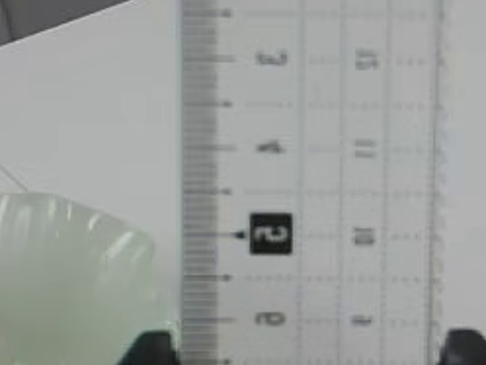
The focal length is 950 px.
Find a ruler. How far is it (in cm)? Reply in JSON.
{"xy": [309, 174], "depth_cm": 10.5}
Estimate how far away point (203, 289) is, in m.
0.11
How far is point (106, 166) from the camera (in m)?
0.52
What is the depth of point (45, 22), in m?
1.12
